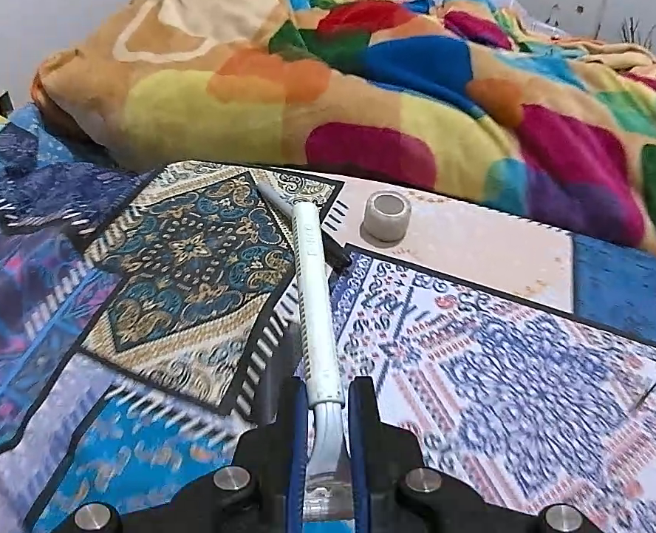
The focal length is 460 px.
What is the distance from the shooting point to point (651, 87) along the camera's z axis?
48.9cm

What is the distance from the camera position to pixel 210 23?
0.542m

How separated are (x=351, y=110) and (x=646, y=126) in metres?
0.367

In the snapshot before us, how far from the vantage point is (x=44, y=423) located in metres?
0.241

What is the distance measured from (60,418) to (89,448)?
3.2 centimetres

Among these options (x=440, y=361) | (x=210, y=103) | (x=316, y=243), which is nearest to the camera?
(x=316, y=243)

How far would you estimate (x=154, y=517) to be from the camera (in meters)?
0.070

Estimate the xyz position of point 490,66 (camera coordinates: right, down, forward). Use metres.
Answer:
(0.188, -0.233, 0.466)

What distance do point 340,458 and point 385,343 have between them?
7.72 inches

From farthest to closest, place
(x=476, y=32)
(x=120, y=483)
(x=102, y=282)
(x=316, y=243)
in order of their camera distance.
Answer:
(x=476, y=32), (x=102, y=282), (x=120, y=483), (x=316, y=243)

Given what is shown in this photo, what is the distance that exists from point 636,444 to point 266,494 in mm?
294

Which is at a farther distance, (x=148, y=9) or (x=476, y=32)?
(x=476, y=32)

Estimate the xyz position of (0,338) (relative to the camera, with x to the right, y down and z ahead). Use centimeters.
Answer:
(-24.0, 5.1, 26.6)

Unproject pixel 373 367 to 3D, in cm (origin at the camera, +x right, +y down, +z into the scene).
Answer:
(2.9, 6.5, 28.6)

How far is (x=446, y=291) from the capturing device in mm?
331

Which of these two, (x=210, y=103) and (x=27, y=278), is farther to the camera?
(x=210, y=103)

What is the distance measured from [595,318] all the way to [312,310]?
0.954 feet

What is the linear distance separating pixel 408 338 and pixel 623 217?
0.294m

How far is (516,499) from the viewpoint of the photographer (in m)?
0.226

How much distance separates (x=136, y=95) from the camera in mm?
472

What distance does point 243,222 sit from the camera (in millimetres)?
375

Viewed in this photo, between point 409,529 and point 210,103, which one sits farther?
point 210,103

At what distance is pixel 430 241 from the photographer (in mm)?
365
